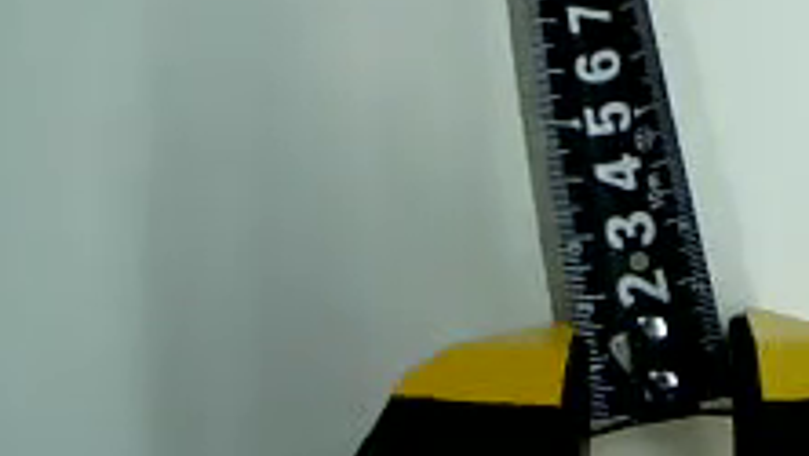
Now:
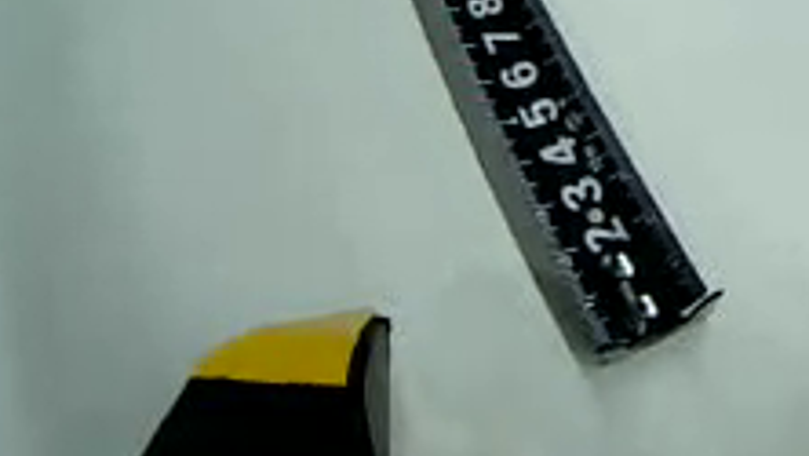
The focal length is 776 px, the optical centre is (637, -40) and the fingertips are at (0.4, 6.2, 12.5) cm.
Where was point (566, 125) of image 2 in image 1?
[635, 141]
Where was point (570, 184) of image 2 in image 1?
[620, 216]
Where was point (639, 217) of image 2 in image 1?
[686, 279]
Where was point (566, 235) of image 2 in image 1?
[596, 278]
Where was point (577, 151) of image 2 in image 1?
[639, 177]
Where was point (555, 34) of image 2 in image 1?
[648, 23]
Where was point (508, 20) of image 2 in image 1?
out of view
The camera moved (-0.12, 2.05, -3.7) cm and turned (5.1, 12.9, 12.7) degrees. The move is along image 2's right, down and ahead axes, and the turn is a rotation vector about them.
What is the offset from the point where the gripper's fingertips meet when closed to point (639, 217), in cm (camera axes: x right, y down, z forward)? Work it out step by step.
In image 1: (686, 279)
Lens distortion: too large to triangulate
Depth: about 14.1 cm
Right of the camera = (x - centre x) * depth / focal length = (639 - 637) * 14.1 / 776 = 0.0 cm
Down from the camera = (y - centre y) * depth / focal length = (217 - (-40)) * 14.1 / 776 = 4.7 cm
Offset = (right, down, depth) - fingertips = (0.0, 4.7, 14.1) - (0.4, 6.2, 12.5) = (-0.4, -1.5, 1.6) cm
Between the fingers? no
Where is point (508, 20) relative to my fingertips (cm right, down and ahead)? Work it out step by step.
In image 1: out of view, so can't triangulate
Depth: about 16.8 cm
Right of the camera = (x - centre x) * depth / focal length = (508 - 637) * 16.8 / 776 = -2.8 cm
Down from the camera = (y - centre y) * depth / focal length = (20 - (-40)) * 16.8 / 776 = 1.3 cm
Offset = (right, down, depth) - fingertips = (-2.8, 1.3, 16.8) - (0.4, 6.2, 12.5) = (-3.2, -4.9, 4.3) cm
Between the fingers? no
